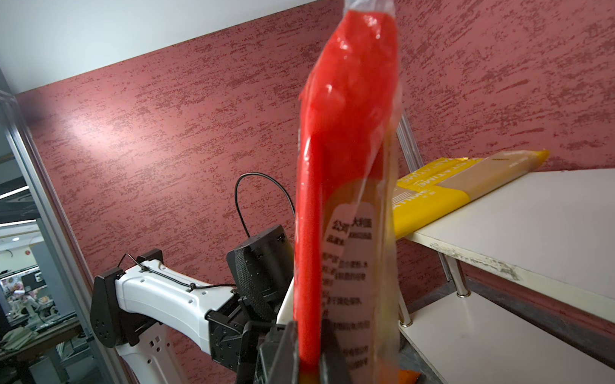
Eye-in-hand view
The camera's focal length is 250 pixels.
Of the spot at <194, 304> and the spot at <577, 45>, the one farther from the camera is the spot at <577, 45>.
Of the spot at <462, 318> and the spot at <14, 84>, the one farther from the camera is the spot at <14, 84>.
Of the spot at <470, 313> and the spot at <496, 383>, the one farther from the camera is the spot at <470, 313>.
